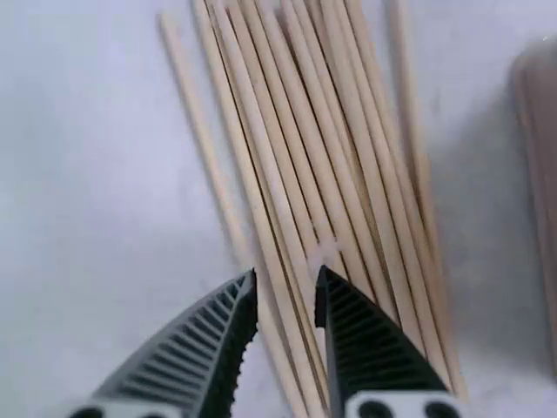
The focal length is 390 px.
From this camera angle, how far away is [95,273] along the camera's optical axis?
0.165 meters

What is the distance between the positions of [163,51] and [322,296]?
12.4 cm

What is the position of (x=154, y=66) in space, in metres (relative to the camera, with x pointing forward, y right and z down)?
(0.169, -0.054, -0.061)

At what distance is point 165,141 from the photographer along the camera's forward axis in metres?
0.166

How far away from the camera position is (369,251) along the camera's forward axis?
0.503 feet

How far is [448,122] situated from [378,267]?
63mm

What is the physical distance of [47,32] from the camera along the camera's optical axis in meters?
0.175

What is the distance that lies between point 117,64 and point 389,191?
127 millimetres

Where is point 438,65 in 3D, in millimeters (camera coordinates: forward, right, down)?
(156, 63, -57)

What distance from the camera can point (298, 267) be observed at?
0.509 feet

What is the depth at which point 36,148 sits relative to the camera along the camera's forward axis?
0.562 feet

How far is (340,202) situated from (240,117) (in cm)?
5.4

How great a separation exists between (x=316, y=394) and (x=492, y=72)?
0.142 m

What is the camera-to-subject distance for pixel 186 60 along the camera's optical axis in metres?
0.168

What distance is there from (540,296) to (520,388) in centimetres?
3.6

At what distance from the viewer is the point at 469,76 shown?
154mm

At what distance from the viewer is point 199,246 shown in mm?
161

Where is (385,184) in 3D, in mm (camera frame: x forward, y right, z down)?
(154, 41, -10)
